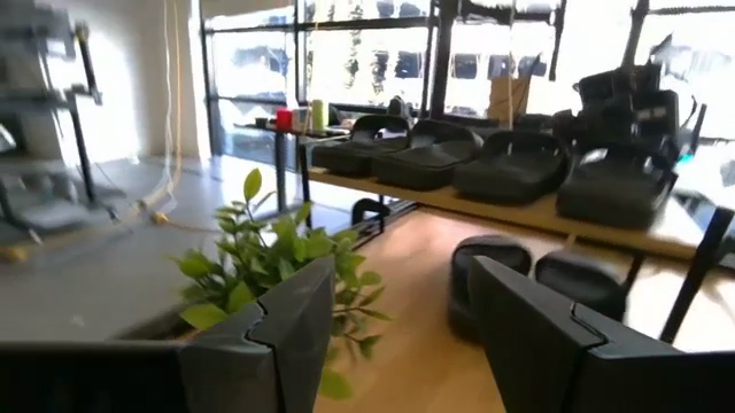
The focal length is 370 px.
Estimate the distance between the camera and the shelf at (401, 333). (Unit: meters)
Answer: 0.394
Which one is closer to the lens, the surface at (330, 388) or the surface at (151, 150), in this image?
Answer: surface at (330, 388)
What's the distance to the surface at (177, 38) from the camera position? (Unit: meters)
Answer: 3.996
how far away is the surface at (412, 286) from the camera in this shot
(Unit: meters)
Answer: 0.492
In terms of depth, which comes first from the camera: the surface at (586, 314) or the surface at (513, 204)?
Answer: surface at (586, 314)
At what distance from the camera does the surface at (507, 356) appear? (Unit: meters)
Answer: 0.082
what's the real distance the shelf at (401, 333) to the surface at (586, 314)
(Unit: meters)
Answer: 0.343
